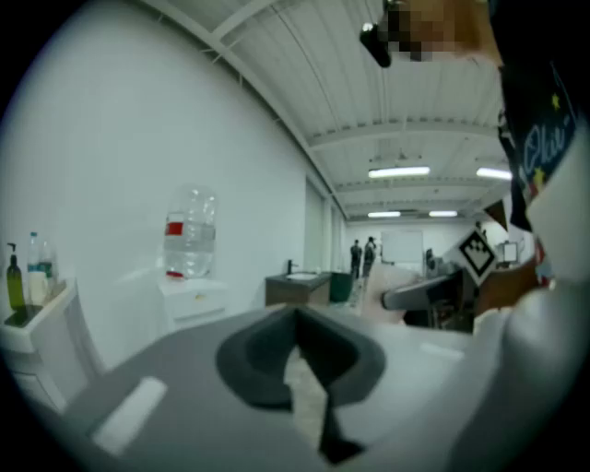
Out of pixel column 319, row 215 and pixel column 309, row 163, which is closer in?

That would be pixel column 309, row 163.

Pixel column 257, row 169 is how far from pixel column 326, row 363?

1.47 metres or so.

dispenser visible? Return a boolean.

true

